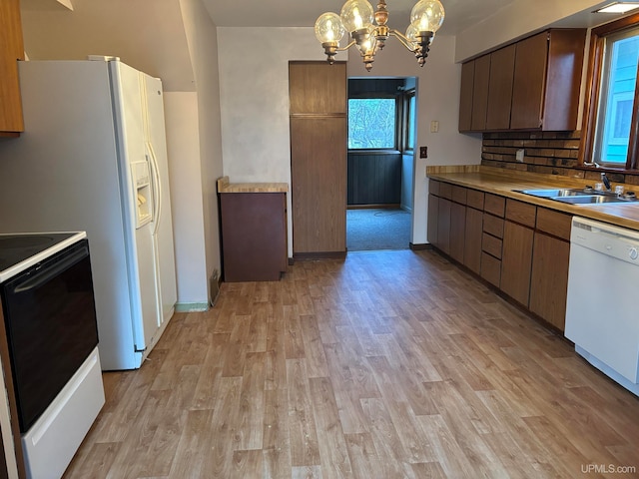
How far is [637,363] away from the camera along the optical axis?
224 centimetres

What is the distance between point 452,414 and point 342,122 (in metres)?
3.21

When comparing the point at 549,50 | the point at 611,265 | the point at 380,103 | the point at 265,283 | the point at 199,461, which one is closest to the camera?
the point at 199,461

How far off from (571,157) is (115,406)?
366cm

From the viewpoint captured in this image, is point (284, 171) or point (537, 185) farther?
point (284, 171)

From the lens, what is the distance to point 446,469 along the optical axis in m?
1.84

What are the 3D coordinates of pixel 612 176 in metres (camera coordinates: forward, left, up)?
(3.31, -2.07, 0.45)

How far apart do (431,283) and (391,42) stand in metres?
2.56

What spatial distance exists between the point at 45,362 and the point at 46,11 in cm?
209

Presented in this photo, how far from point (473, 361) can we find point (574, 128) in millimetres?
2121

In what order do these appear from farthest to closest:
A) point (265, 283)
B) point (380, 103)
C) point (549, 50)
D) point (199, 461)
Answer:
point (380, 103)
point (265, 283)
point (549, 50)
point (199, 461)

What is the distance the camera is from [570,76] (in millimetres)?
3555

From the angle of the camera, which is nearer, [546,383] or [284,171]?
[546,383]

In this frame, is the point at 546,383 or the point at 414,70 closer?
the point at 546,383

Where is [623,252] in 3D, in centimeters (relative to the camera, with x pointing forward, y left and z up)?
(229, -149, -7)

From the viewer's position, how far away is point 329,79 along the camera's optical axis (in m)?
4.61

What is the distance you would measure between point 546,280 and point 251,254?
2.43 m

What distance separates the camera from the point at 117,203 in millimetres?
2459

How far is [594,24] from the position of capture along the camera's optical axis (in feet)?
11.0

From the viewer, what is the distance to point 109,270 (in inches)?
99.6

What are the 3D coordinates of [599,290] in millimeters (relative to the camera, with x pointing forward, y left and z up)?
(2492, -1491, -274)

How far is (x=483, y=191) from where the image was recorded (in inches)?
154

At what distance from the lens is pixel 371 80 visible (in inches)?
312
